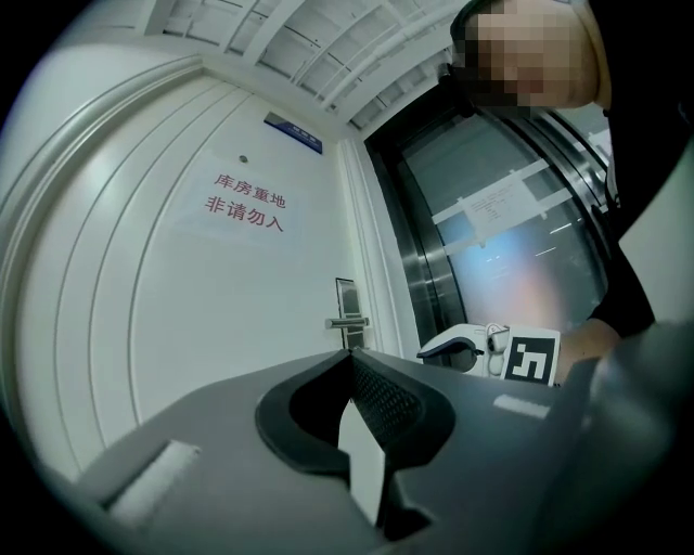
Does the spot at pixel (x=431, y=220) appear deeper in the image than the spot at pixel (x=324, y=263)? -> Yep
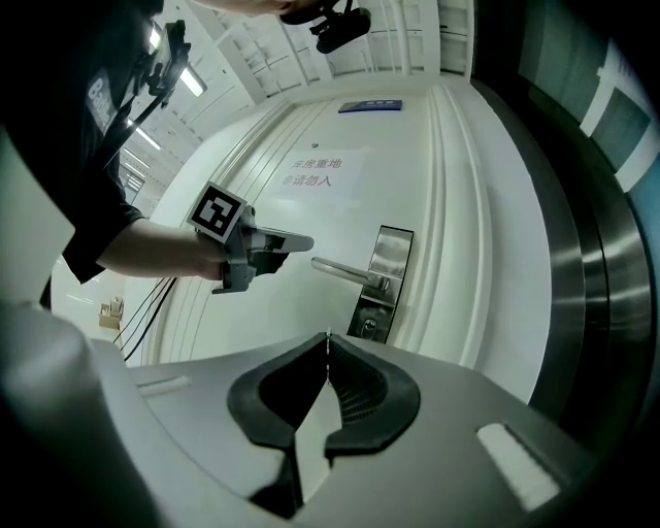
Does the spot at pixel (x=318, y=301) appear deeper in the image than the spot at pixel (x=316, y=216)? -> Nope
